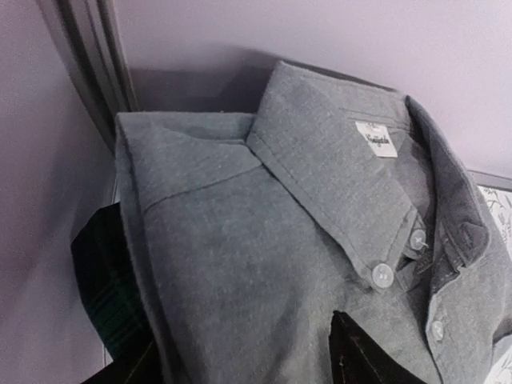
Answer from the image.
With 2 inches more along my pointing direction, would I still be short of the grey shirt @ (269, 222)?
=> No.
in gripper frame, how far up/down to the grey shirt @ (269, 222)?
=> Up 1.0 inches.
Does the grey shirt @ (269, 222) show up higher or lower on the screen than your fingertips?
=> Higher.
